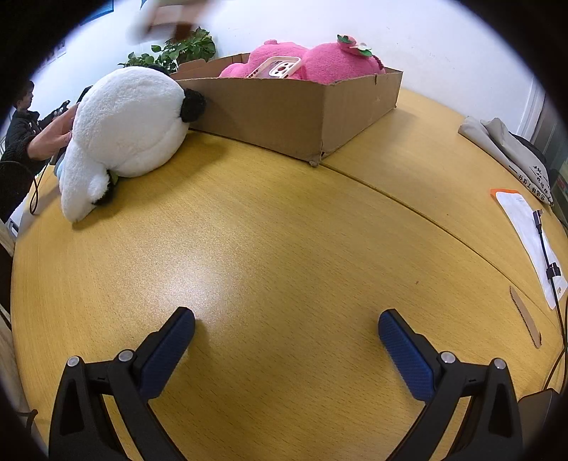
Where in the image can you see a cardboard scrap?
(525,315)

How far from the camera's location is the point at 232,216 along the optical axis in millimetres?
153

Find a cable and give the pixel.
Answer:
(538, 221)

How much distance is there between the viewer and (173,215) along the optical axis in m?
0.15

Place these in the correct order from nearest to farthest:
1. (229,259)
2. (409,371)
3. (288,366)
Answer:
(409,371)
(288,366)
(229,259)

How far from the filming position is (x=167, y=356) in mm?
73

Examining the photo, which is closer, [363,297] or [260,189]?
[363,297]

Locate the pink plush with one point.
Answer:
(319, 60)

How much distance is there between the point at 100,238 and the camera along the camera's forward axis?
14.3 cm

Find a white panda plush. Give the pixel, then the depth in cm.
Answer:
[120,134], 13.7 cm

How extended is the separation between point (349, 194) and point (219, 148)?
0.15 meters

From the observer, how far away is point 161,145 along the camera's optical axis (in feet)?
0.59

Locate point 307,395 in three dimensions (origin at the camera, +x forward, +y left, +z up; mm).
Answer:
(85, -10, -72)

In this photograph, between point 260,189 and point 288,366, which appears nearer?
point 288,366

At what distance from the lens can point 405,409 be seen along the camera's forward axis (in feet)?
0.24

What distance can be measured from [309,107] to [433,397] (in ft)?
0.61

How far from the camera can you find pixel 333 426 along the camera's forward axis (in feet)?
0.24

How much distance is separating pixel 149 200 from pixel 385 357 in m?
0.21

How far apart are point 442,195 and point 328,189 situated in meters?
0.12

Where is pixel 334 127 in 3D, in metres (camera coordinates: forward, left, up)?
(0.172, -0.044, 0.105)

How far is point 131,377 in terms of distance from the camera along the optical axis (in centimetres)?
5.0

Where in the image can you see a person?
(17, 124)
